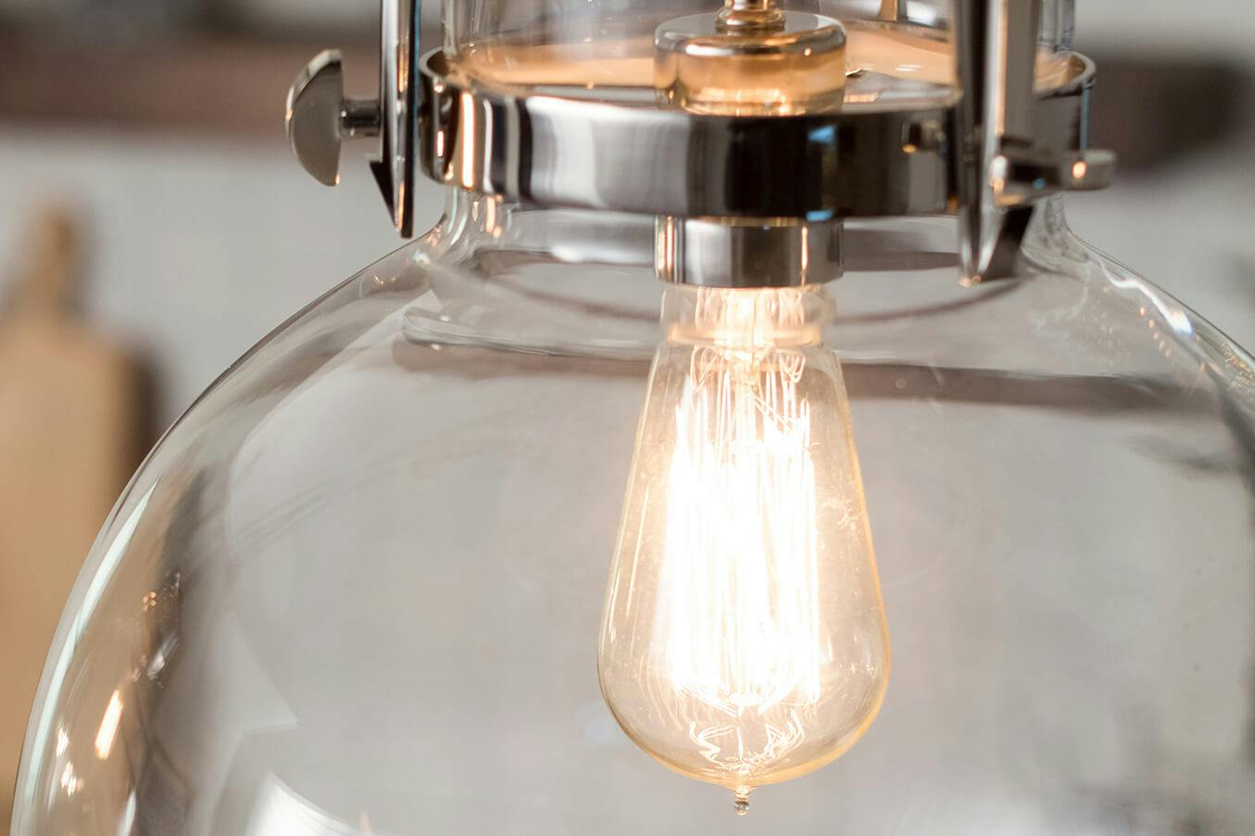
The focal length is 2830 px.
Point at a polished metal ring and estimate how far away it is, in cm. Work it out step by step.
Position in the image: (708, 154)
Edge pixels: (419, 143), (1077, 149)
Size in pixels = sqrt((1077 - 419)^2 + (149 - 143)^2) = 658 px
Real size: about 14.1 cm
Distance = focal length * real size / size in pixels = 2830 * 14.1 / 658 = 60.6 cm
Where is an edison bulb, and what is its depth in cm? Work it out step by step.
Position in the image: (745, 552)
Edge pixels: (742, 809), (749, 292)
Size in pixels = sqrt((749 - 742)^2 + (809 - 292)^2) = 517 px
Real size: about 12.0 cm
Distance = focal length * real size / size in pixels = 2830 * 12.0 / 517 = 65.7 cm
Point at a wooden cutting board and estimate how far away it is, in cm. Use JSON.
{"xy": [18, 527], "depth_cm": 172.6}
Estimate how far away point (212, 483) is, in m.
0.652
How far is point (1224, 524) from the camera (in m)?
0.638
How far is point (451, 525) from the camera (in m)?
0.647
